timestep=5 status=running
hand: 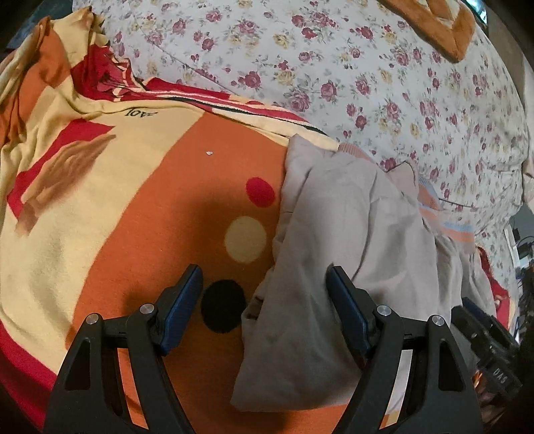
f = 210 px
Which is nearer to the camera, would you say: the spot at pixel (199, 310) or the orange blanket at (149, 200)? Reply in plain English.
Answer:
I'd say the spot at pixel (199, 310).
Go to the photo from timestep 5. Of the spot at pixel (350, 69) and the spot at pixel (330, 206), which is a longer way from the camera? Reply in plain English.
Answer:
The farther one is the spot at pixel (350, 69).
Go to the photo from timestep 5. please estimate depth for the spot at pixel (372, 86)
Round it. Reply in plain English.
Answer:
The camera is 0.24 m from the spot at pixel (372, 86).
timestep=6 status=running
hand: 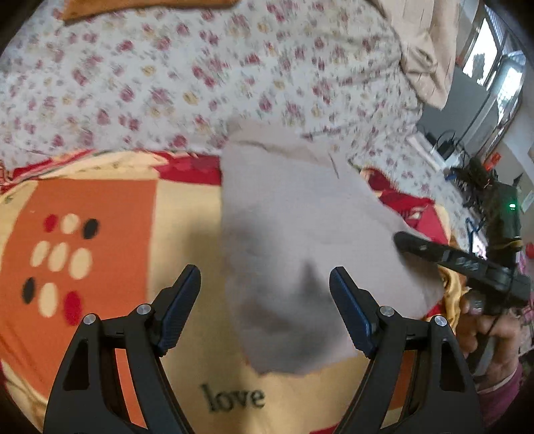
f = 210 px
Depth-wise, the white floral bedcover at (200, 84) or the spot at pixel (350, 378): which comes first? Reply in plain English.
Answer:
That's the spot at pixel (350, 378).
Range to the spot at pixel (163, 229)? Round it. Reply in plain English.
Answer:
It's roughly 0.22 m from the lens.
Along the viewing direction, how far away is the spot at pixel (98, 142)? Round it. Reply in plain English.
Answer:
0.26 m or so.
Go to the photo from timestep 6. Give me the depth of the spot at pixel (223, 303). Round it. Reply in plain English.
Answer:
The spot at pixel (223, 303) sits about 0.18 m away.
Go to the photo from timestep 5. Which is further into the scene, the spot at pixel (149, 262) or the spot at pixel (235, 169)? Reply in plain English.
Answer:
Farther: the spot at pixel (235, 169)
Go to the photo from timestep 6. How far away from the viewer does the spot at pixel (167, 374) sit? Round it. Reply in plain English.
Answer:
Estimated at 0.12 m.
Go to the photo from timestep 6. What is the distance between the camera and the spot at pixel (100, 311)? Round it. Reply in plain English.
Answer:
Its depth is about 0.13 m.
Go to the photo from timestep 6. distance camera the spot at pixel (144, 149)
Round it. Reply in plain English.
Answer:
Roughly 0.31 m from the viewpoint.
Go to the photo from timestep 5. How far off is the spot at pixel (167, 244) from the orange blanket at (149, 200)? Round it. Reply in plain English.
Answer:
I get 0.04 m.
